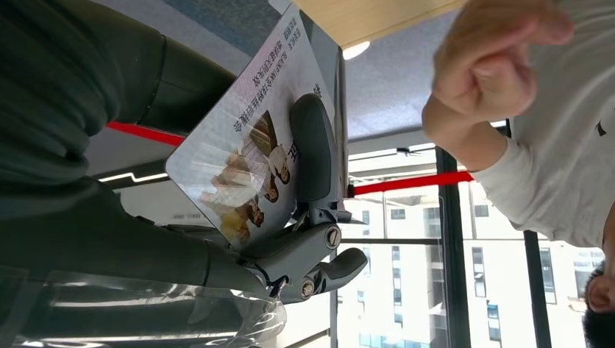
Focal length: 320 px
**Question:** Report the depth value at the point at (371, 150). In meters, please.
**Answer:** 3.414 m

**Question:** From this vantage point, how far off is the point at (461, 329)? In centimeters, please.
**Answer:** 261.0 cm

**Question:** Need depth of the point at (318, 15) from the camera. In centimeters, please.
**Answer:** 50.0 cm

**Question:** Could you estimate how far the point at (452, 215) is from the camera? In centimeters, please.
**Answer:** 294.3 cm

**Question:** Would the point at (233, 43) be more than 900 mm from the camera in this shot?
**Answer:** yep

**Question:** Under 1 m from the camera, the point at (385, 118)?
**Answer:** nope

